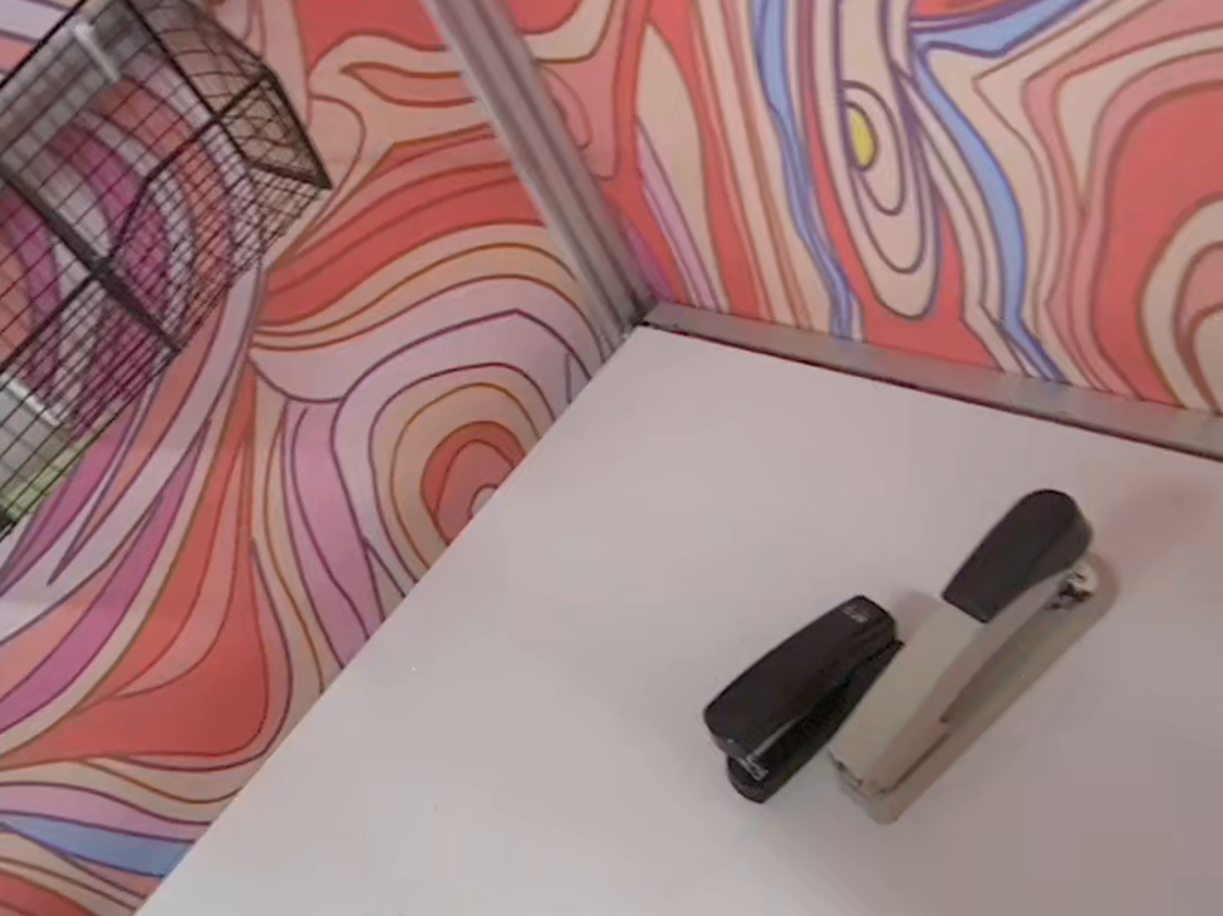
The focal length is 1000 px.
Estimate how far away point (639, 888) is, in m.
0.501
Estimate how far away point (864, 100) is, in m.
0.533
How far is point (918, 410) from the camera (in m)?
0.589
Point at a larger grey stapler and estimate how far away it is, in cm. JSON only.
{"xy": [1024, 600], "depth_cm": 43.9}
